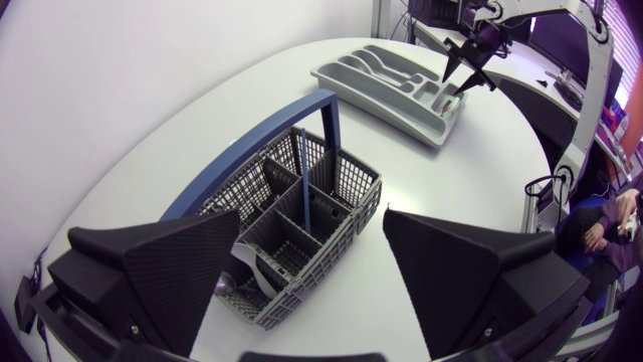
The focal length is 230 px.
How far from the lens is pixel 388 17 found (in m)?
0.78

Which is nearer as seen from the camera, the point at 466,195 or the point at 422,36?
the point at 466,195

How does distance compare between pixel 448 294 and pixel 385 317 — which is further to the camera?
pixel 385 317

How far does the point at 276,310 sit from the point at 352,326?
0.415 feet

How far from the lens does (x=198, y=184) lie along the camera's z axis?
148mm

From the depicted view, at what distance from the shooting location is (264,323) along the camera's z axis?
19.1 cm

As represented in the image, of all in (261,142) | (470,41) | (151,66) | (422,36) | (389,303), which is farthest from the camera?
(422,36)

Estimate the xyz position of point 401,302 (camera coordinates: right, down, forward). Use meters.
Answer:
(0.127, 0.197, 0.264)

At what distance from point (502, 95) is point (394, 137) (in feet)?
1.83

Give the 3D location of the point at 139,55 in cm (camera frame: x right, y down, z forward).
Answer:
(-44.4, -27.8, 41.1)

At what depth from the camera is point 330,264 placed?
26.7 centimetres

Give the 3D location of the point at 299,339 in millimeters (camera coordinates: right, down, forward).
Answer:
(-16, 237, 242)

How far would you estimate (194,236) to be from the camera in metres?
0.07

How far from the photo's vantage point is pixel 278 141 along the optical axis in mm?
314

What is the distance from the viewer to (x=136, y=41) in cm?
38.2

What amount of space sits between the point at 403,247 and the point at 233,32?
74.3 cm

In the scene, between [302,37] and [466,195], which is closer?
[466,195]

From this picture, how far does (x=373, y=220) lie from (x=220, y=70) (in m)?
0.63

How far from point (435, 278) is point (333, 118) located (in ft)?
0.66

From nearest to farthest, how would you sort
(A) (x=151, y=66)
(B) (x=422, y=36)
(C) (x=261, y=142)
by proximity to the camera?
1. (C) (x=261, y=142)
2. (A) (x=151, y=66)
3. (B) (x=422, y=36)

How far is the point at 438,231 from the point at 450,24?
1.48 metres

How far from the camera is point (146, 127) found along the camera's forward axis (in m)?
0.53

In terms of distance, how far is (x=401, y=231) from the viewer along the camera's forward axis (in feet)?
0.29
